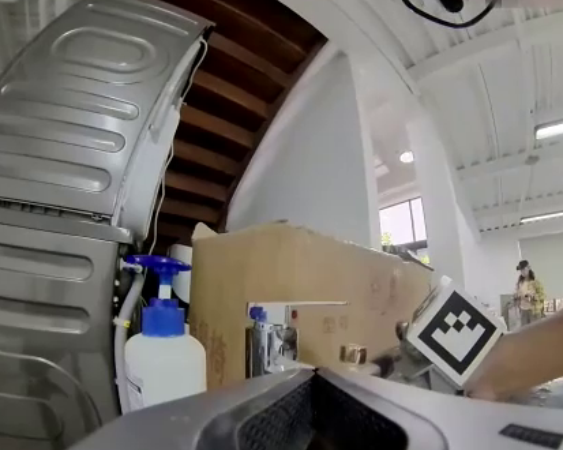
From where this photo was taken, how far away is the spot at pixel (321,227)? Roughly is fine.
~3 feet

Is the spot at pixel (251,176) less than 10 feet away from where the picture was taken? Return a boolean.
True

In this image, which is closer: the spot at pixel (221,367) or the spot at pixel (405,222)?
The spot at pixel (221,367)

Estimate how far from the lens the spot at pixel (201,205) is. Roughly is fine.
~7 feet

Give me the depth of the spot at pixel (206,89). Roughly is fine.
~5 feet

